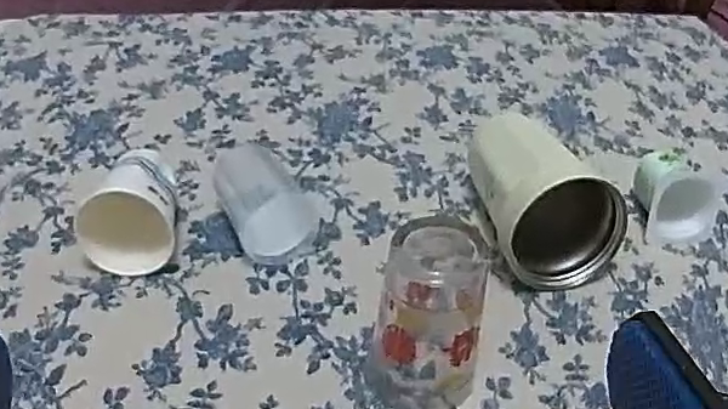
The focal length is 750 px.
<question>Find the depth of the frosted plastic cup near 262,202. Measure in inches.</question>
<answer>That's 20.9 in.</answer>
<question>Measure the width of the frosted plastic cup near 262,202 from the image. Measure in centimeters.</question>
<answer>My estimate is 5.6 cm.</answer>
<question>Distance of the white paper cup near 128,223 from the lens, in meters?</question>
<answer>Somewhere near 0.502 m.</answer>
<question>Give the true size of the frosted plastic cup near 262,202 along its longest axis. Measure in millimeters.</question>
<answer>It measures roughly 94 mm.</answer>
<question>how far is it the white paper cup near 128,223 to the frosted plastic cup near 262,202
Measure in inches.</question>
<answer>Roughly 3.8 in in a straight line.</answer>
